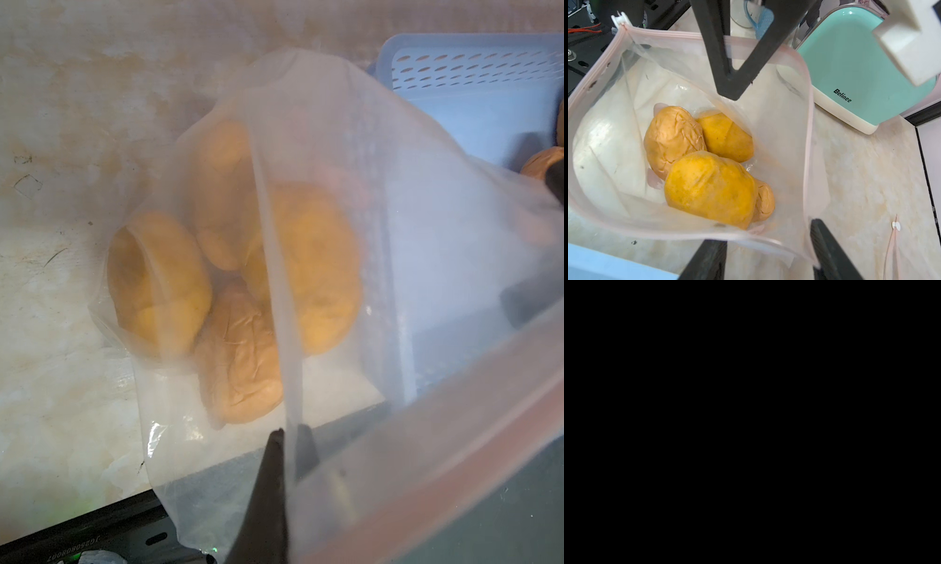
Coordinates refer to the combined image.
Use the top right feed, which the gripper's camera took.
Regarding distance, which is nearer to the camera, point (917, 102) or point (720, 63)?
point (720, 63)

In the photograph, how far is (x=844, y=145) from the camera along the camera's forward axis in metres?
0.43

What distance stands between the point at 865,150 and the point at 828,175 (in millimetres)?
148

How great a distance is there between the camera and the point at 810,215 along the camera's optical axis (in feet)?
1.05

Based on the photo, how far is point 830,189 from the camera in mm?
367

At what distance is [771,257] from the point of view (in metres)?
0.28

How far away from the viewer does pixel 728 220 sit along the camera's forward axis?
16.9 cm

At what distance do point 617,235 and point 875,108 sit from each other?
1.473 feet

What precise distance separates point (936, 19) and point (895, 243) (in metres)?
0.44

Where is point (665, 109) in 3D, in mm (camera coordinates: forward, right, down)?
(198, -84, -29)

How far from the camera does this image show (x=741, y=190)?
0.17 m

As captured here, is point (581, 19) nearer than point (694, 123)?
No

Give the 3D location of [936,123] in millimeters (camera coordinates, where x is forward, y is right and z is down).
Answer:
(586, 570, -49)

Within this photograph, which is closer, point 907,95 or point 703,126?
point 703,126

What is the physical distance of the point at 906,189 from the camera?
1.532 feet

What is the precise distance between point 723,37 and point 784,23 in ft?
0.12

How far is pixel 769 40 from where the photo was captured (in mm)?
97
